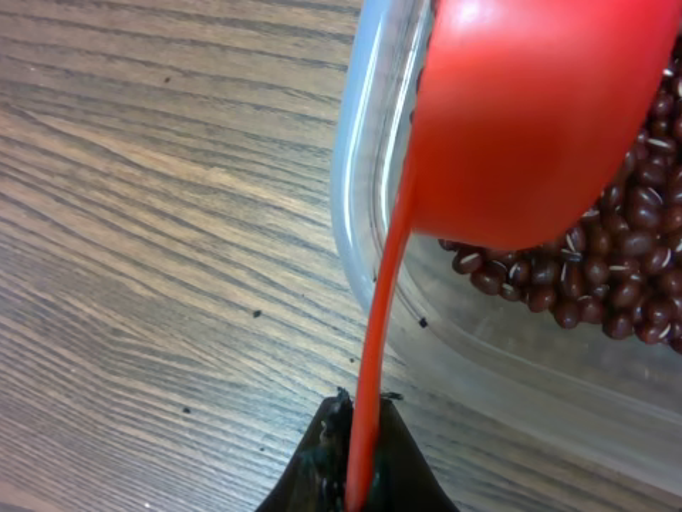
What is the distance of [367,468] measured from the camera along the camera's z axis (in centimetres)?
6.9

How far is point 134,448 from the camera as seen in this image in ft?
0.639

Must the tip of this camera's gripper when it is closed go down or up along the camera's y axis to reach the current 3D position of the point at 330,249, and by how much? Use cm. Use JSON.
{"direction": "up", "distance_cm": 3.7}

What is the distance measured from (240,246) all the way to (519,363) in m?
0.103

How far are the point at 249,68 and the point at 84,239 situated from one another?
95 mm

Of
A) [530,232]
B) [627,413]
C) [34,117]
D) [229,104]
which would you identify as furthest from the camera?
[34,117]

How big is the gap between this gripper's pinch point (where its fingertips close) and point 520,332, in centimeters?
7.2

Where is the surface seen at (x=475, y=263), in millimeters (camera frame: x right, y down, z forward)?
(37, 2, 125)

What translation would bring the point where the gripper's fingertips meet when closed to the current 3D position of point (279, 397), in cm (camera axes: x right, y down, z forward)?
(-2.8, 1.8, 7.7)

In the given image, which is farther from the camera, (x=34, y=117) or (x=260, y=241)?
(x=34, y=117)

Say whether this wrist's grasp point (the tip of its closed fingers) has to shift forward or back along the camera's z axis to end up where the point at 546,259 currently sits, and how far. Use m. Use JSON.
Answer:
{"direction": "forward", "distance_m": 0.026}

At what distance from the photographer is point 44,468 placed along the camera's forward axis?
0.211 meters

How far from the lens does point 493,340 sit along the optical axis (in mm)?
147

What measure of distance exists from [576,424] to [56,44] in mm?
231

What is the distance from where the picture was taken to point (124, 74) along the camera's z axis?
17.5 centimetres

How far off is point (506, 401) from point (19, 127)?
8.37 inches

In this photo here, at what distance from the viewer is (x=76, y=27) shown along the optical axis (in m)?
0.178

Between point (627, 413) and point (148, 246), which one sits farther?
point (148, 246)

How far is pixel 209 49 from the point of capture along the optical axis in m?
0.164

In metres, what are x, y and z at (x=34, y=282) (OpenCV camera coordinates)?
(-0.127, 0.011, 0.199)

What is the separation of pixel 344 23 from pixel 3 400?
0.704 feet

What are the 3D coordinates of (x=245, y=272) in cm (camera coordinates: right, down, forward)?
(-3.4, 0.6, 17.0)

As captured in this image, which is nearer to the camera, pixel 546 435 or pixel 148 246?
pixel 546 435

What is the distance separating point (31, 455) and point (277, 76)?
0.196 meters

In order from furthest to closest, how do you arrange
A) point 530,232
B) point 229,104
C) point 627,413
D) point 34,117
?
point 34,117
point 229,104
point 627,413
point 530,232

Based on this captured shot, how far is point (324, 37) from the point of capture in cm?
15.1

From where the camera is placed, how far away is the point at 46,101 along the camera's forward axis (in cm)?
18.6
